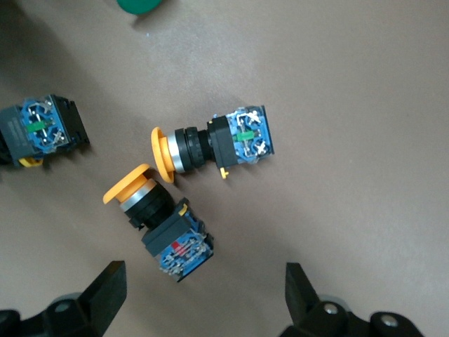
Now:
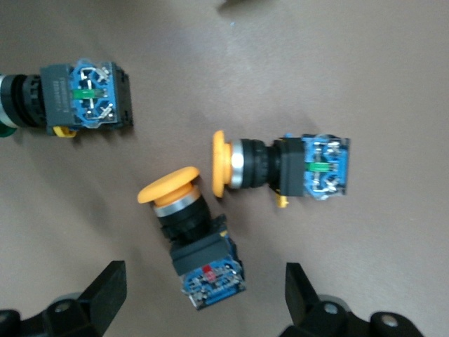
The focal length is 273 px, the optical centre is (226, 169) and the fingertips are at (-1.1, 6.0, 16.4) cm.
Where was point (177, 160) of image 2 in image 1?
[134, 162]
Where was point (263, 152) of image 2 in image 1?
[194, 136]
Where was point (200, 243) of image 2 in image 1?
[163, 225]
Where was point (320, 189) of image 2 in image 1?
[252, 154]
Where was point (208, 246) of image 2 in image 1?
[171, 225]
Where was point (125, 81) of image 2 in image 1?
[70, 107]
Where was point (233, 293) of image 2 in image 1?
[203, 260]
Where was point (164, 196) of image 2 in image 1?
[122, 193]
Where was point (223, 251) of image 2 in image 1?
[185, 227]
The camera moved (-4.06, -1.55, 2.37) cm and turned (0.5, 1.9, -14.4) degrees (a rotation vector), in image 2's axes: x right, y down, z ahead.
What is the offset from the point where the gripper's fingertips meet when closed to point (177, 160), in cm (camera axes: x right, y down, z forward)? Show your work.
Same point in image 1: (134, 162)
Lens distortion: small
With the camera's turn undone = (134, 162) rotated by (-0.5, -1.9, 14.4) degrees = (128, 140)
Shift in x = 128 − 177 = -49 px
Pixels from centre = 128 − 226 = -98 px
Depth = (focal length × move right − pixels from centre × move ahead) ÷ shift = (273 × (-4.06) − (-98) × 2.37) ÷ (-49) = (-1108.38 − (-232.26)) ÷ (-49) = -876.12 ÷ (-49) = 17.9 cm
Right of the camera = (x − centre x) × depth ÷ focal length = (177 − 226) × 17.9 ÷ 273 = -3.2 cm
Down from the camera = (y − centre y) × depth ÷ focal length = (160 − 169) × 17.9 ÷ 273 = -0.6 cm
From the fingertips = (right, down, depth) − fingertips = (-3.2, -0.6, 17.9) − (-1.1, 6.0, 16.4) = (-2.1, -6.6, 1.5) cm
Between the fingers? no
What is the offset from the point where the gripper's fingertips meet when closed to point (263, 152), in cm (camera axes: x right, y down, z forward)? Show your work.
Same point in image 1: (194, 136)
Lens distortion: small
With the camera's turn undone = (194, 136) rotated by (-0.5, -1.9, 14.4) degrees = (194, 130)
Shift in x = 194 − 263 = -69 px
Pixels from centre = 194 − 226 = -32 px
Depth = (focal length × move right − pixels from centre × move ahead) ÷ shift = (273 × (-4.06) − (-32) × 2.37) ÷ (-69) = (-1108.38 − (-75.84)) ÷ (-69) = -1032.54 ÷ (-69) = 15.0 cm
Right of the camera = (x − centre x) × depth ÷ focal length = (263 − 226) × 15.0 ÷ 273 = 2.0 cm
Down from the camera = (y − centre y) × depth ÷ focal length = (152 − 169) × 15.0 ÷ 273 = -0.9 cm
From the fingertips = (right, down, depth) − fingertips = (2.0, -0.9, 15.0) − (-1.1, 6.0, 16.4) = (3.1, -6.9, -1.4) cm
Between the fingers? no
